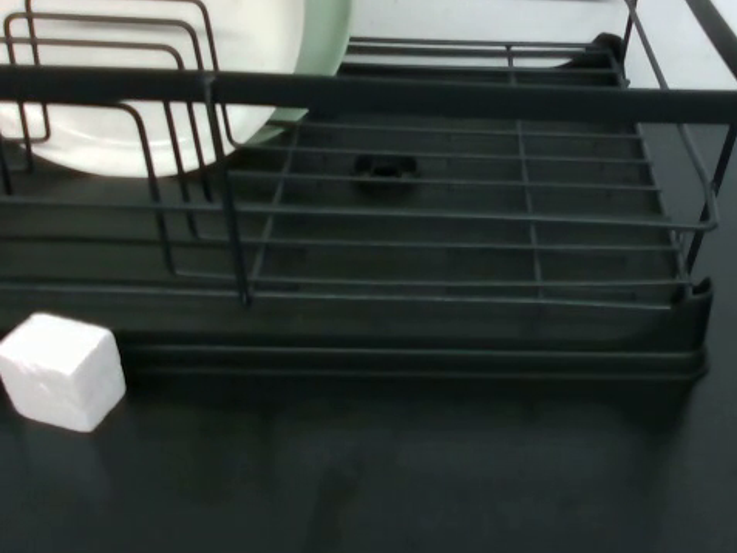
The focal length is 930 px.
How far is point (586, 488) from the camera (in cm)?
38.6
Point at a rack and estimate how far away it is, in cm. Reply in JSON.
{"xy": [458, 218], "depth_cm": 50.1}
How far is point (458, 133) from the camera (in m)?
0.590
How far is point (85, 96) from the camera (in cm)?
34.6
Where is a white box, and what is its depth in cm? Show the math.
Position in the image: (59, 363)
Edge pixels: (49, 423), (73, 321)
Apparent size = sqrt((73 - 49)**2 + (423 - 321)**2) = 105 px
True size ~ 4.3 cm
Depth = focal length * true size / apparent size = 930 * 4.3 / 105 = 38.1 cm
